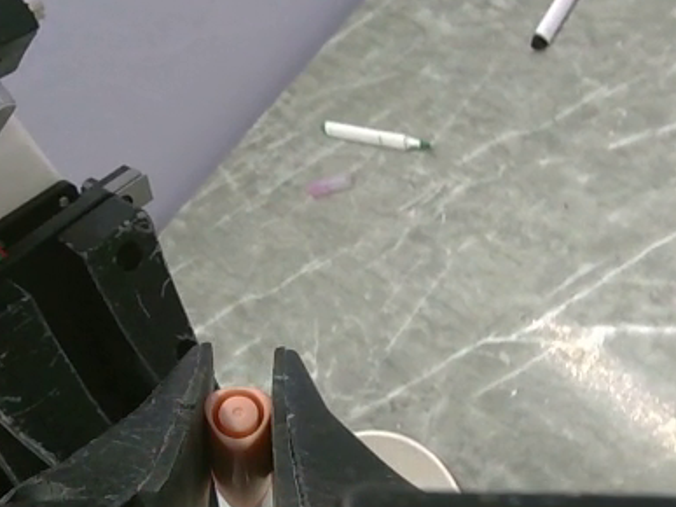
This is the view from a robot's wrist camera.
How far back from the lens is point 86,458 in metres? 0.084
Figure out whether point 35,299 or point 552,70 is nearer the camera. point 35,299
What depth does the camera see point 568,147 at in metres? 0.485
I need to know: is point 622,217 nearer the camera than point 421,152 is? Yes.
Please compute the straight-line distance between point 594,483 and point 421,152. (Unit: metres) 0.274
